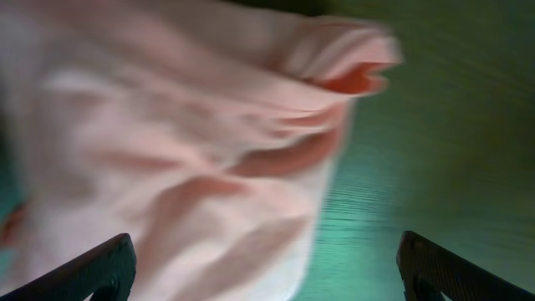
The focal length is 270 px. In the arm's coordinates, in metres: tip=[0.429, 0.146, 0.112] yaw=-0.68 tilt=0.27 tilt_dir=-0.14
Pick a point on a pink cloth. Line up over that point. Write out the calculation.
Pink cloth: pixel (201, 178)
Going straight down, the gripper lands at: (245, 188)
Offset right in the image ≈ -0.021 m
Offset up in the image ≈ 0.009 m
Image right, in the arm's axes = (cos(yaw), sin(yaw)) = (cos(-0.68), sin(-0.68)) = (0.778, -0.629)
Image up, in the arm's axes = (-sin(yaw), cos(yaw)) = (0.629, 0.778)
Move = offset right · image right + offset up · image up = -0.021 · (0.778, -0.629) + 0.009 · (0.629, 0.778) = (-0.011, 0.020) m
Target = tip + move = (0.429, 0.146) + (-0.011, 0.020) = (0.418, 0.166) m
Length of the move = √((-0.011)² + 0.020²) = 0.023 m
Lined up before the move (within 0.02 m)? 0.023 ≥ 0.02, so no
